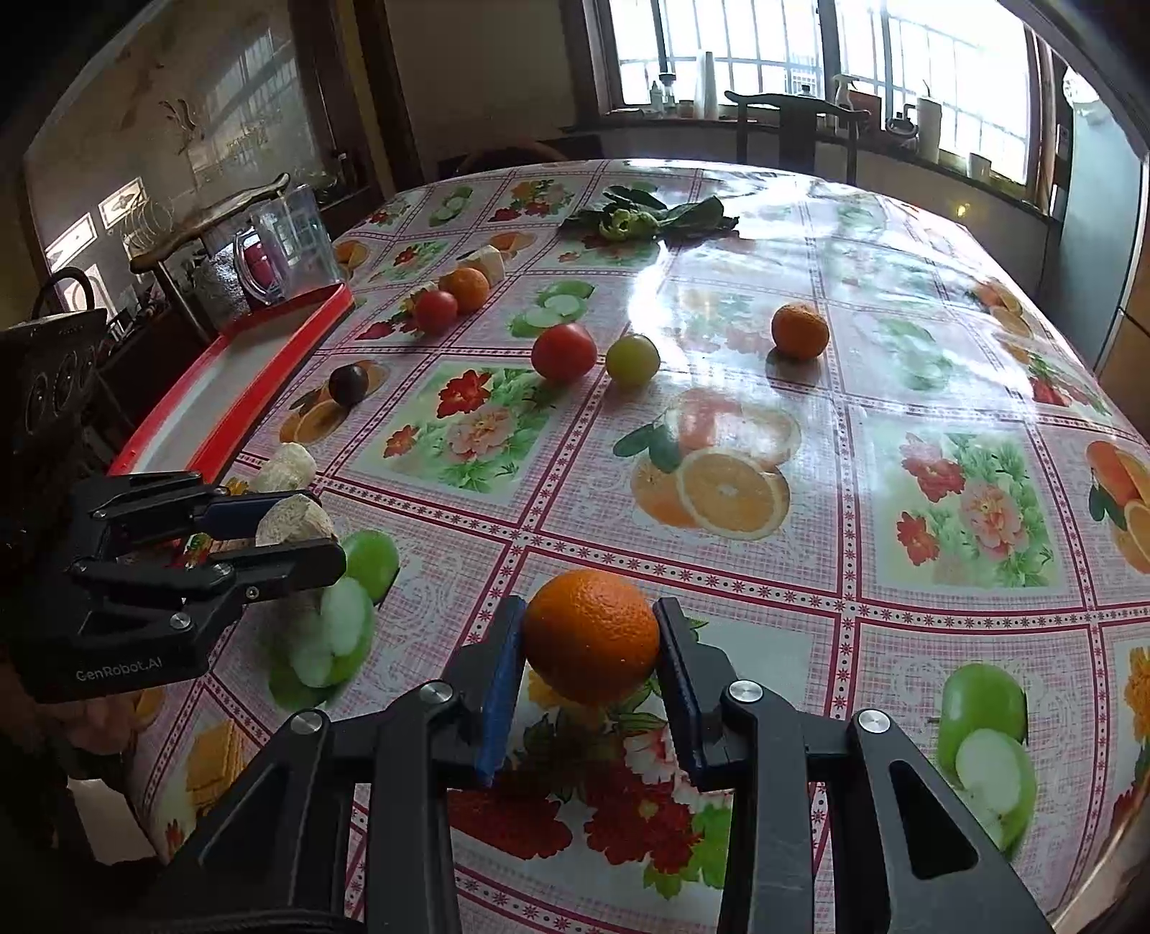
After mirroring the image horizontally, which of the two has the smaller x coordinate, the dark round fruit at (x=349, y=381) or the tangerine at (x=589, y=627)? The tangerine.
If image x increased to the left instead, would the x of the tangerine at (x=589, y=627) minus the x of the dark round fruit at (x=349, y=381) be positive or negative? Negative.
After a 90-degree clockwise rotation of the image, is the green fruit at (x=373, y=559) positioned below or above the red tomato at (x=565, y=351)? Above.
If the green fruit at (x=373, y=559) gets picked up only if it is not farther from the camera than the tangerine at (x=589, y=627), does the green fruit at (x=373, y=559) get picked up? No.
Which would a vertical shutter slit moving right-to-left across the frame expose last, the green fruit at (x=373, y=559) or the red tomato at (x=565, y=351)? The green fruit.
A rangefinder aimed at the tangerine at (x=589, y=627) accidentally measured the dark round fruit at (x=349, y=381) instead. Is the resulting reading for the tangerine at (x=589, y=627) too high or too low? Too high.
